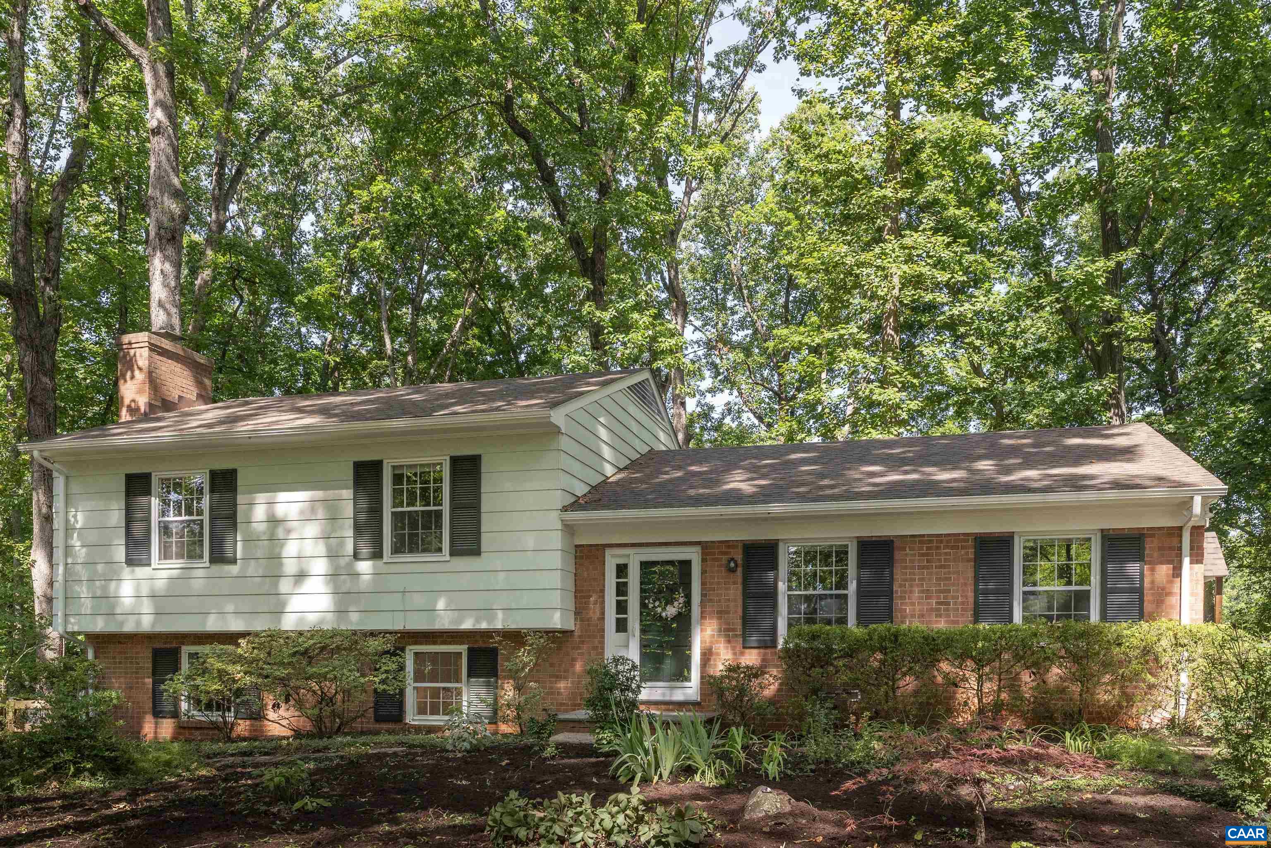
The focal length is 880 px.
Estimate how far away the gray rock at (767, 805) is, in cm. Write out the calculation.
Opposite edges: (742, 813), (793, 800)
Physical size ≈ 35.8 cm
Size in the image = √((793 - 742)² + (813 - 800)²) = 53 px
Depth = focal length · physical size / size in the image = 880 · 35.8 / 53 = 594.4 cm
